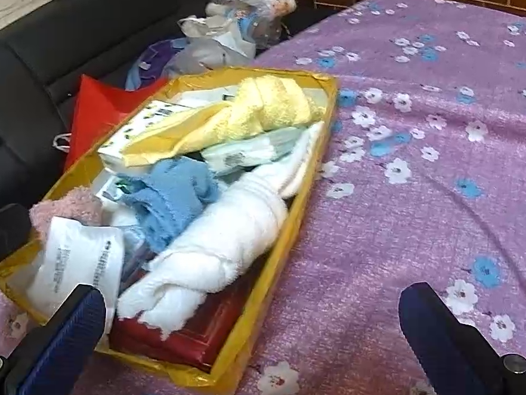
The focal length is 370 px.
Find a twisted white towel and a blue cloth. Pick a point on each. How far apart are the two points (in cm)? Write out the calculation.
Twisted white towel: at (234, 230), depth: about 18.0 cm
Blue cloth: at (167, 197), depth: about 18.9 cm
Difference across the image: about 3.8 cm
Depth difference = 18.9 - 18.0 = 0.9 cm
Distance = sqrt(difference across the image^2 + depth difference^2) = sqrt(3.8^2 + 0.9^2) = 3.9 cm
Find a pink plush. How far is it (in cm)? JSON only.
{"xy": [78, 205], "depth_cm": 25.2}
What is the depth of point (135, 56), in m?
1.162
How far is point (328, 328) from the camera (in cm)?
19.9
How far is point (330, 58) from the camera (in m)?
0.457
